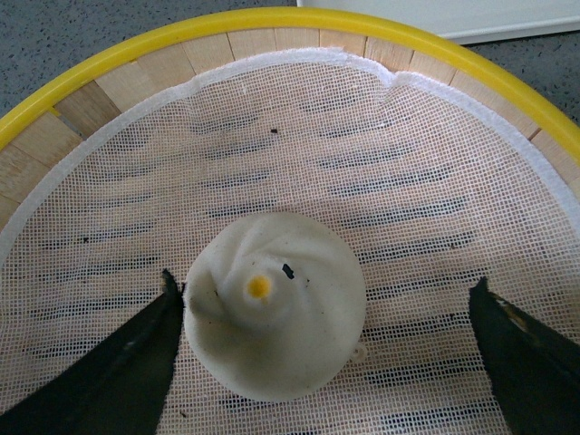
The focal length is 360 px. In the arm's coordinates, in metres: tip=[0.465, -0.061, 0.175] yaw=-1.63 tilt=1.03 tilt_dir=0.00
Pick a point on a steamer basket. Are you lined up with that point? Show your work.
Steamer basket: at (47, 126)
Spot straight below the gripper: (321, 298)
Gap right in the picture ~ -0.096 m
Gap up in the picture ~ 0.061 m
Picture right, in the arm's axes = (cos(yaw), sin(yaw)) = (cos(-1.63), sin(-1.63)) = (-0.059, -0.998)
Picture up, in the arm's axes = (-sin(yaw), cos(yaw)) = (0.998, -0.059)
Move = gap right * picture right + gap up * picture up = -0.096 * (-0.059, -0.998) + 0.061 * (0.998, -0.059) = (0.067, 0.092) m
Target = tip + move = (0.465, -0.061) + (0.067, 0.092) = (0.532, 0.031) m
Distance to move = sqrt(0.067**2 + 0.092**2) = 0.114 m
Lined up (within 0.02 m)? 0.114 >= 0.02, so no
